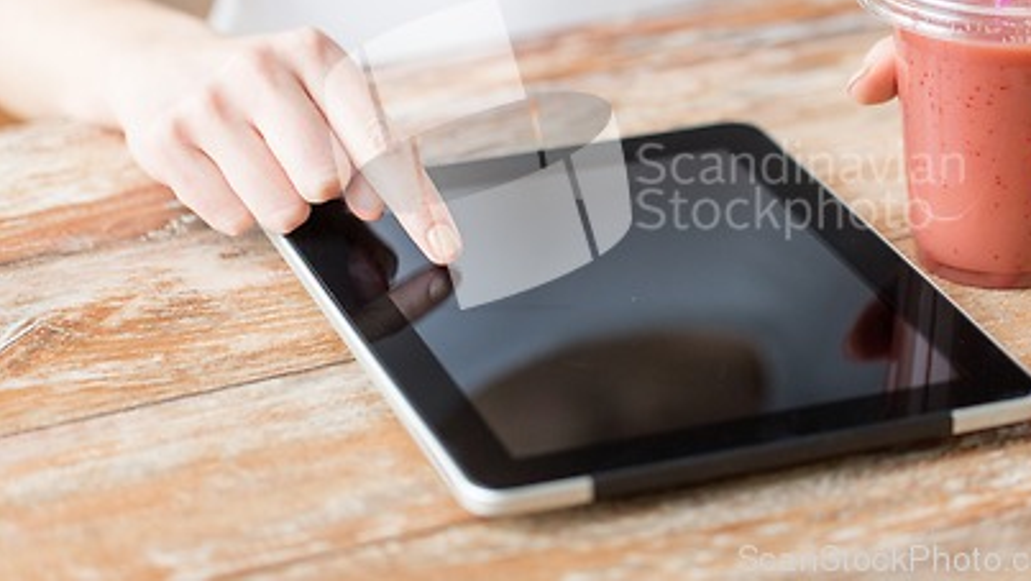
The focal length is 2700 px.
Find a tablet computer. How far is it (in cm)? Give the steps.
Pixel: (666, 341)
Edge pixels: (351, 341), (1019, 364)
Apparent size = √((1019 − 351)² + (364 − 341)²) = 668 px
Actual size ≈ 20.5 cm
Distance from the camera = focal length × actual size / apparent size = 2700 × 20.5 / 668 = 82.9 cm
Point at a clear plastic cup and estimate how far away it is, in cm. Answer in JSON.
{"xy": [1001, 55], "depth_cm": 84.8}
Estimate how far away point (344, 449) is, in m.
0.799
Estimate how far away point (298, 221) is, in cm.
91.0
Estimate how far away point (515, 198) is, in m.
0.924
